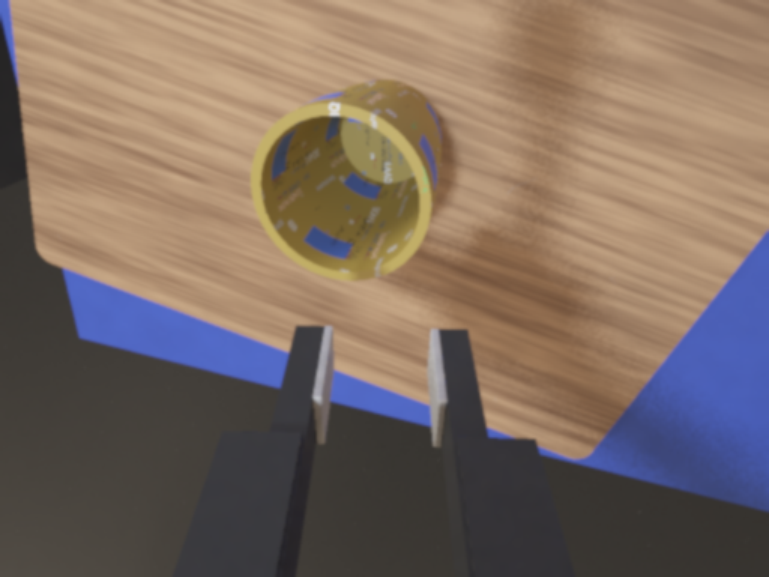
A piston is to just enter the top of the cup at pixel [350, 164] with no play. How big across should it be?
6.6 cm.
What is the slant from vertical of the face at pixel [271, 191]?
2°.
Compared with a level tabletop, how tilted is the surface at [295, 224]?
88°.
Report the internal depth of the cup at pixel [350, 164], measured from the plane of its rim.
9.0 cm.
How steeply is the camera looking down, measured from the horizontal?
56°.
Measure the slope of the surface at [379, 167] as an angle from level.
0°.
